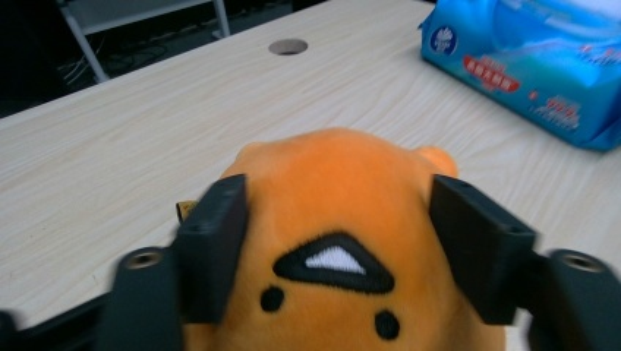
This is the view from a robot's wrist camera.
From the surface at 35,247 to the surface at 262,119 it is 188mm.
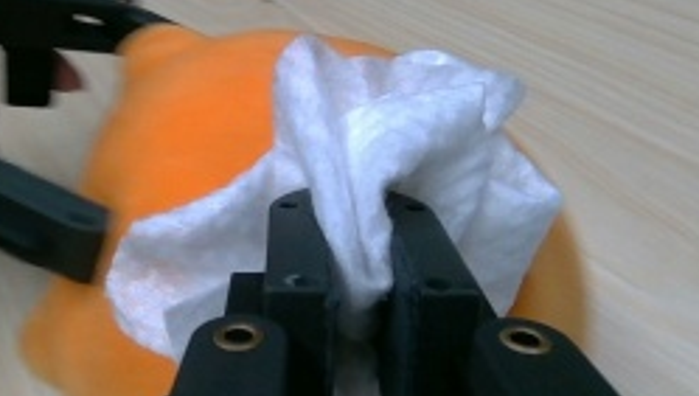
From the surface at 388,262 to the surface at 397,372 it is 15mm.
